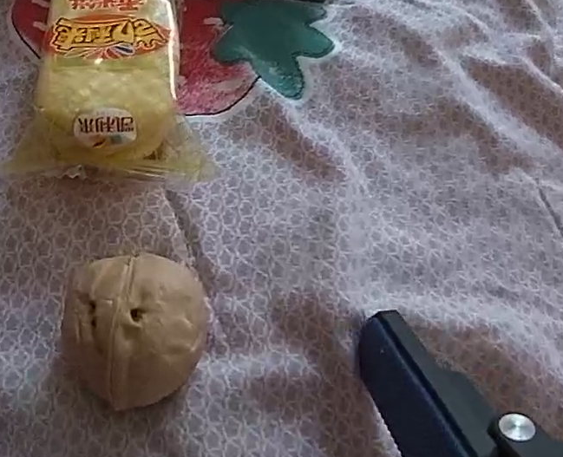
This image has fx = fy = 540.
- I want the one farther from the camera, the spot at pixel (199, 35) or the spot at pixel (429, 270). Reply in plain English.
- It's the spot at pixel (199, 35).
- I want the one farther from the camera, the spot at pixel (456, 146) or the spot at pixel (291, 398). Reply in plain English.
- It's the spot at pixel (456, 146).
- I want the one farther from the camera, the spot at pixel (215, 48) or the spot at pixel (150, 414). Reply in plain English.
- It's the spot at pixel (215, 48).
- Compute the depth of the spot at pixel (41, 92) in camera coordinates. Roughly is fine. Reply in plain English.
- Around 12 cm.
- How far is the spot at pixel (199, 35) to the spot at pixel (429, 270)? Roughly is fine. Reply in plain English.
- It's about 11 cm.
- So how far is the spot at pixel (456, 146) from the spot at pixel (150, 414)? Roughly is fine. Reply in plain English.
- The distance is about 12 cm.
- How much is the distance from the spot at pixel (215, 48) to the spot at pixel (291, 398)? Roughly is fine. Reply in plain English.
- My estimate is 12 cm.
